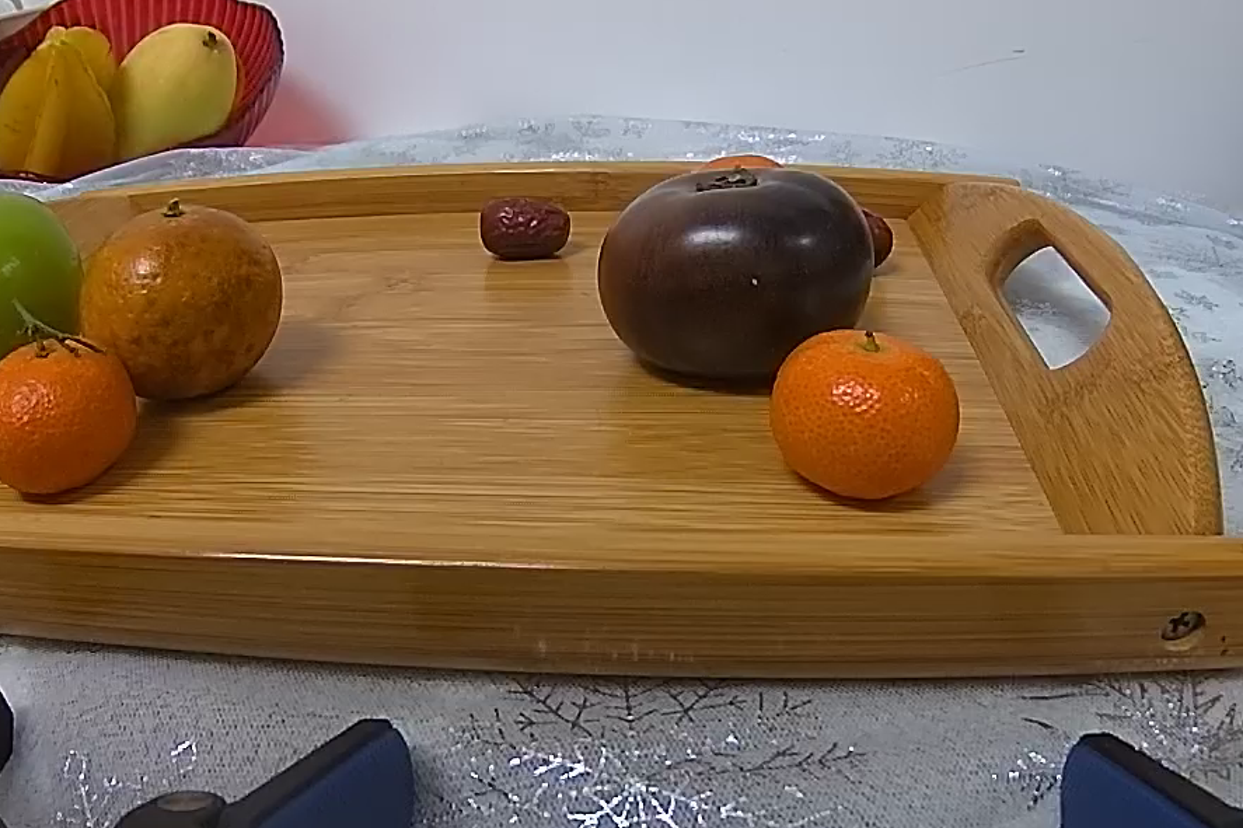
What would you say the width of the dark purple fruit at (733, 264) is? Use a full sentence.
Side to side, the width of the dark purple fruit at (733, 264) is about 0.07 m.

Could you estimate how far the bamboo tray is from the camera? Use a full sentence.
The distance from the camera to the bamboo tray comes out to 0.22 m.

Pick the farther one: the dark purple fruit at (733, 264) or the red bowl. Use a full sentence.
Measured from the camera, the farther of the dark purple fruit at (733, 264) and the red bowl is the red bowl.

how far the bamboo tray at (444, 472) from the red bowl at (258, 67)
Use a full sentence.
From the bamboo tray at (444, 472) to the red bowl at (258, 67) it is 0.48 m.

